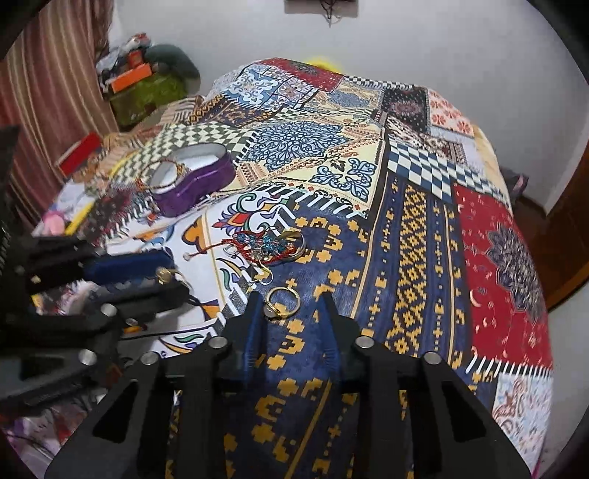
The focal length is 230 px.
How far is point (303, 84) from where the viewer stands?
512mm

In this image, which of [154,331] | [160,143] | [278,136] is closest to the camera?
[154,331]

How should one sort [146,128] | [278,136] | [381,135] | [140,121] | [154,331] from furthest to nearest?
[140,121], [146,128], [278,136], [381,135], [154,331]

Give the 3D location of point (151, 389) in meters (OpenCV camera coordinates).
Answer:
(-0.041, 0.044, 0.050)

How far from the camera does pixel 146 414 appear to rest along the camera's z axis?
4.0 cm

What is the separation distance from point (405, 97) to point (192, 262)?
71.5 centimetres

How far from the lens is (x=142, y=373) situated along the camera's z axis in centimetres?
5.5

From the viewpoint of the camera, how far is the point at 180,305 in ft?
0.378

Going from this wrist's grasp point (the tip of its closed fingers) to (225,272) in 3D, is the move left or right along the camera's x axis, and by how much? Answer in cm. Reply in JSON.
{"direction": "left", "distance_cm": 4.0}

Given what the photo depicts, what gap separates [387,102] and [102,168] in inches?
39.18

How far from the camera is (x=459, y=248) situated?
0.157 meters

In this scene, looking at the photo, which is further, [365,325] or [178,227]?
[178,227]

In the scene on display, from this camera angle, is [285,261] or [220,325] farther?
[285,261]

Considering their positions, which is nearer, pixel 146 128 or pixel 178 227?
pixel 178 227

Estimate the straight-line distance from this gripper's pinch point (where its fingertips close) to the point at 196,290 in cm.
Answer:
5.7

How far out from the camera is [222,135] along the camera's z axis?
0.316 meters

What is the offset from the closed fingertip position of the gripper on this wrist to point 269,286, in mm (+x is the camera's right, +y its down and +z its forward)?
(-11, -12, 1)

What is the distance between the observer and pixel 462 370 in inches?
3.57

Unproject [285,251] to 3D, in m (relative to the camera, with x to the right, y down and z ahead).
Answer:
(-0.001, 0.005, 0.146)

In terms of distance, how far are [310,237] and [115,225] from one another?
0.229 m

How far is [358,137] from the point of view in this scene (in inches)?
9.58

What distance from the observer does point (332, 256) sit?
0.140 m

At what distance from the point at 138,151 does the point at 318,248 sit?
0.372m

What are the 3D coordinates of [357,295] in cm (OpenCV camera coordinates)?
(4.0, 2.9, 12.2)

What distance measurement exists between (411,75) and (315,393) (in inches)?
58.18

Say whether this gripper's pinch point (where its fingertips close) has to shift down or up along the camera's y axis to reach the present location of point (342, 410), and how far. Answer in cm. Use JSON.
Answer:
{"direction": "down", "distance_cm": 3.5}

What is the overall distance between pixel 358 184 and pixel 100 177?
843mm
